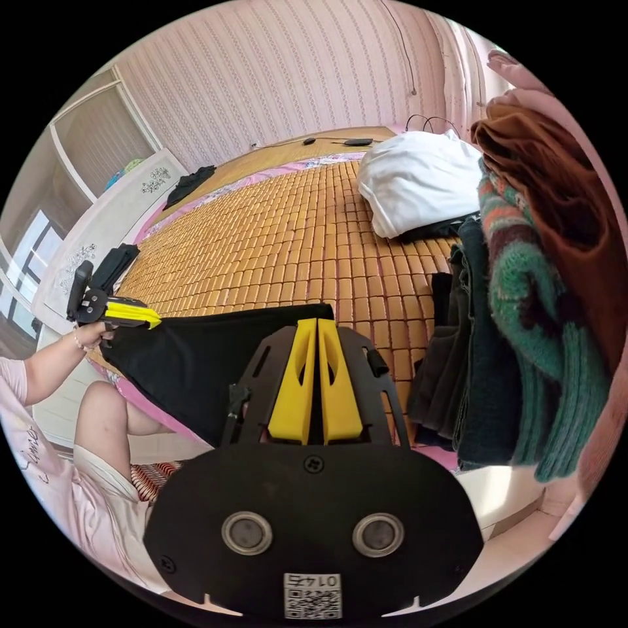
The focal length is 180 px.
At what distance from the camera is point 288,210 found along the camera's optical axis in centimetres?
46.2

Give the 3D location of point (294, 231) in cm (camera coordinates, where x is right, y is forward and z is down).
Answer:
(-4.7, 40.8, -20.9)

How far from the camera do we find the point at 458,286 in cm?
17.6

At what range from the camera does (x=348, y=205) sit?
403 millimetres

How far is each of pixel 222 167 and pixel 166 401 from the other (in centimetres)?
195.6

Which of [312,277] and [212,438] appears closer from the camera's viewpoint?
[212,438]

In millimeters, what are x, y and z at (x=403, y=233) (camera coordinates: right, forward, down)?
(166, 295, -160)

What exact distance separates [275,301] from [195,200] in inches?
46.60

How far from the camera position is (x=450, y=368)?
0.14 m

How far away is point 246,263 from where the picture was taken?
393 millimetres

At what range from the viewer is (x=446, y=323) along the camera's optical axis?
191 millimetres

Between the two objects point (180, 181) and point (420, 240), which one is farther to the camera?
point (180, 181)

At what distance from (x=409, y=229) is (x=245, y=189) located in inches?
29.83

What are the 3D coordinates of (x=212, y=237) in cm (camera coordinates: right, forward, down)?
(-33.4, 52.1, -27.1)

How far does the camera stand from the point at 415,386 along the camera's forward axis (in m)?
0.19

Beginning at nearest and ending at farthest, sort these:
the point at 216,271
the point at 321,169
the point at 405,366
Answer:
the point at 405,366, the point at 216,271, the point at 321,169

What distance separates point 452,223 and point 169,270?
2.689 ft

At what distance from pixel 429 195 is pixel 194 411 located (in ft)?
1.80

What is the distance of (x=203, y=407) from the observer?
0.808 ft

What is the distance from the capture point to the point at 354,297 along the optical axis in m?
0.29

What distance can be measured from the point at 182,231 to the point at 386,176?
85.3cm

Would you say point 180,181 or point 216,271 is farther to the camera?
point 180,181

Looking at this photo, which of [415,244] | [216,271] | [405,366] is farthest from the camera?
[216,271]
